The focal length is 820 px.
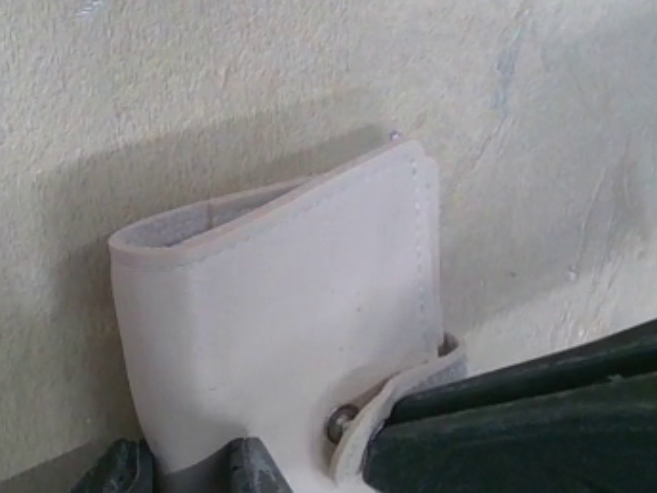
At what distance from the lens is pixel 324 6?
159 mm

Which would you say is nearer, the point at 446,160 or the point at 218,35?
the point at 218,35

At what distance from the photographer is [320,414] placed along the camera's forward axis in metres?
0.155

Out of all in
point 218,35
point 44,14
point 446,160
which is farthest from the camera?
point 446,160

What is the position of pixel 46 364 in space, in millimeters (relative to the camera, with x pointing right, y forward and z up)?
(-48, 135, -20)

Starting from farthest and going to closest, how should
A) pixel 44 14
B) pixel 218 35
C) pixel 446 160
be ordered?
pixel 446 160
pixel 218 35
pixel 44 14

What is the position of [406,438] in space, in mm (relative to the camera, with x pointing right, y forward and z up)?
(14, 147, -35)

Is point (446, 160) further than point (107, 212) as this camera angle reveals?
Yes

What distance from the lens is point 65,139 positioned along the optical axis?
0.130 metres

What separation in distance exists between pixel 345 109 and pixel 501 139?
0.049 m

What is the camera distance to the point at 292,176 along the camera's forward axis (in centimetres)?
16.1

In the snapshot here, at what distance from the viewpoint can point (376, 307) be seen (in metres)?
0.159

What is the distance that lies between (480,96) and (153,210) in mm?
85

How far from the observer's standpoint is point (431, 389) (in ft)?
0.537

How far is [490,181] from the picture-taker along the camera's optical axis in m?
0.200

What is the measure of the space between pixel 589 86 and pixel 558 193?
2.7 cm

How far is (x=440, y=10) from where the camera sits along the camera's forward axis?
17.8cm

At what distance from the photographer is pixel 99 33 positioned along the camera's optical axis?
0.131 meters

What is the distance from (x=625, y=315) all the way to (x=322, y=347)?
0.442ft

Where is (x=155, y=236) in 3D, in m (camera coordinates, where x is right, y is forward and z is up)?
(-0.029, 0.136, 0.001)

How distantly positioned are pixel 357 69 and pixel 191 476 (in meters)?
0.085

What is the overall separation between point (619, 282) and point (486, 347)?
0.057m

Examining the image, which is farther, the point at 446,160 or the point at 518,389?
the point at 446,160
